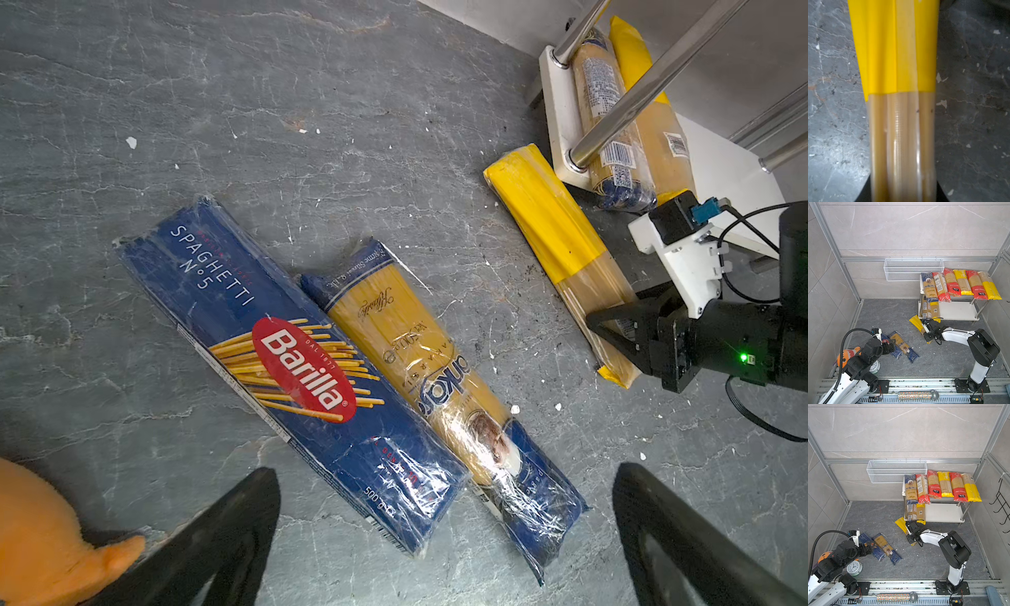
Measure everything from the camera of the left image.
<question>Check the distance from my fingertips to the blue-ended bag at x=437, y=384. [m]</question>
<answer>0.174 m in a straight line.</answer>
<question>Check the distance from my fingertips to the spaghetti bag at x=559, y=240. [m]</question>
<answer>0.326 m in a straight line.</answer>
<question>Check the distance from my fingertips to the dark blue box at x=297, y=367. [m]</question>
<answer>0.159 m in a straight line.</answer>
